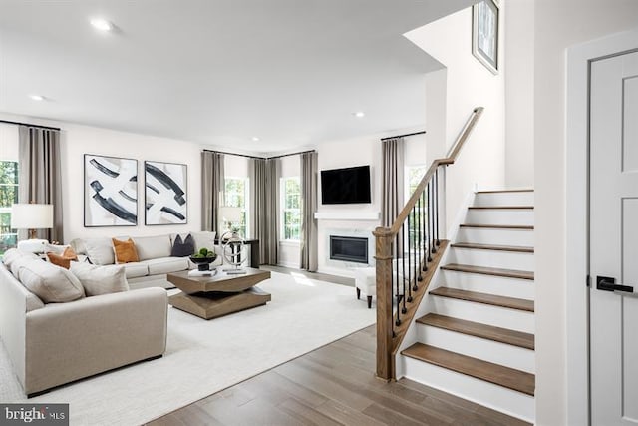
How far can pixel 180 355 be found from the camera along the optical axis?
10.1ft

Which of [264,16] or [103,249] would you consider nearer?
[264,16]

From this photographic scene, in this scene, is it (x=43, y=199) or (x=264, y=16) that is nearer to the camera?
(x=264, y=16)

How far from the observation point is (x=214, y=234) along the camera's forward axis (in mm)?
6566

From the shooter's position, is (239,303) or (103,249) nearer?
(239,303)

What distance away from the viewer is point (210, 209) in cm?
700

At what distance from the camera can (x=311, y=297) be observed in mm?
5055

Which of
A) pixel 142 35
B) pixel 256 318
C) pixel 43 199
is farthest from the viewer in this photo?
pixel 43 199

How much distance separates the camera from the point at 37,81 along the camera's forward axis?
3590mm

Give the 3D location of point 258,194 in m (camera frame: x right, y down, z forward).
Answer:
(-1.41, -0.44, 8.09)

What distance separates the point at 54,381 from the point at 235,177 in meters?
5.61

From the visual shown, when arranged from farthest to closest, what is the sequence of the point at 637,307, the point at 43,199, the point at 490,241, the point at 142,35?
the point at 43,199, the point at 490,241, the point at 142,35, the point at 637,307

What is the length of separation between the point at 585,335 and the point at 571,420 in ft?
1.53

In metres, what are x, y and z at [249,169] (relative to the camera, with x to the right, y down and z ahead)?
(-1.60, -1.01, 7.97)

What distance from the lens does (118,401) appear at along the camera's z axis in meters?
2.33

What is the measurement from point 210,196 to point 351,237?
9.69ft

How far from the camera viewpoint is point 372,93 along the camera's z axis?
4074 mm

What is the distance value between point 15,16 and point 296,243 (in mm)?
6035

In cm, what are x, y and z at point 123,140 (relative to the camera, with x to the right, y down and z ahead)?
(-331, -123, 585)

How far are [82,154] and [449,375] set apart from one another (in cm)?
585

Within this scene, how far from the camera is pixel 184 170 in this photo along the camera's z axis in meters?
6.65

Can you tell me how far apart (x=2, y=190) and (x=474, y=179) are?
6.14 metres

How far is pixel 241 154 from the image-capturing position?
7.80 meters
